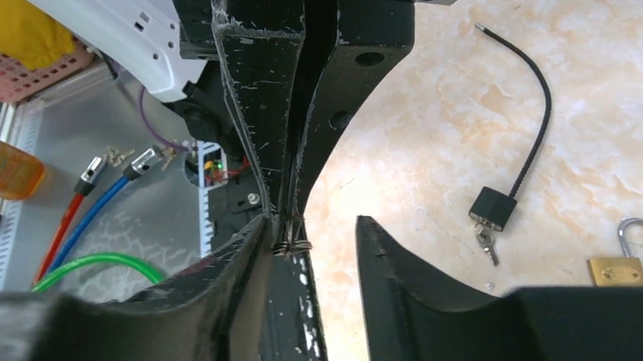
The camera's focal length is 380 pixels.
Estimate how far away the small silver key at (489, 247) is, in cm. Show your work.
Real size: about 3.9 cm
Edge pixels: (478, 225), (498, 264)
Size in pixels = sqrt((498 - 478)^2 + (264 - 225)^2) = 44 px
Distance = focal length * real size / size in pixels = 380 * 3.9 / 44 = 33.7 cm
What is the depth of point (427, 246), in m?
0.38
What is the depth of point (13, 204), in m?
0.62
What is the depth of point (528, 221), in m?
0.35
